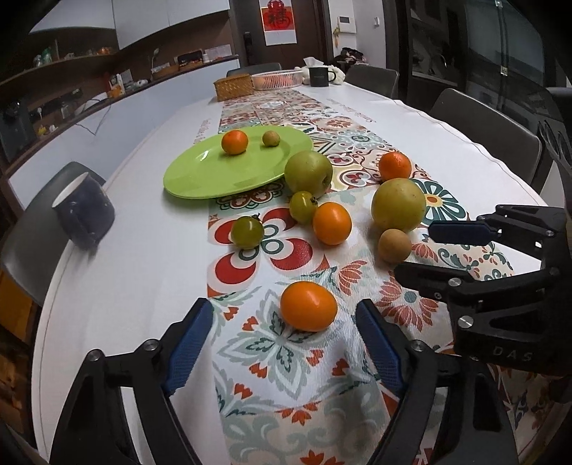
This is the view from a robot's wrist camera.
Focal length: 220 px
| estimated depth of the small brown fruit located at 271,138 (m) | 0.302 |
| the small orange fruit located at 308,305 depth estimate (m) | 0.120 |
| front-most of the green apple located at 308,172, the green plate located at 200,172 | green apple |
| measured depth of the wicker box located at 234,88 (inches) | 28.5 |
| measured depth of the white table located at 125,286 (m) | 0.174 |
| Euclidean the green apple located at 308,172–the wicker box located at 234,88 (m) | 0.813 |
